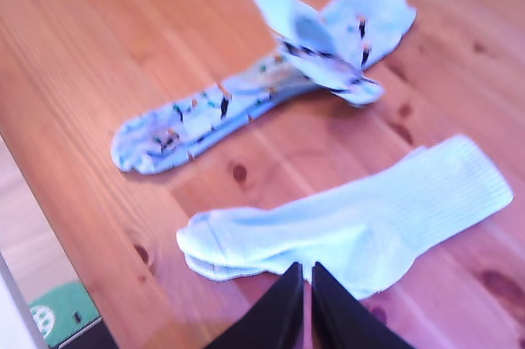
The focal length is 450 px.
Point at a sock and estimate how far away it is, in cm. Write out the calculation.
Position in the image: (366, 227)
Opposite edges: (209, 277), (508, 187)
Size in pixels = sqrt((508 - 209)^2 + (277 - 187)^2) = 312 px
Physical size ≈ 22.9 cm
Distance from the camera = focal length * physical size / size in pixels = 450 * 22.9 / 312 = 33.0 cm
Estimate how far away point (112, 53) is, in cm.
43.4
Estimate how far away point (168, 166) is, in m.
0.362
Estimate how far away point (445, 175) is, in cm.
34.5
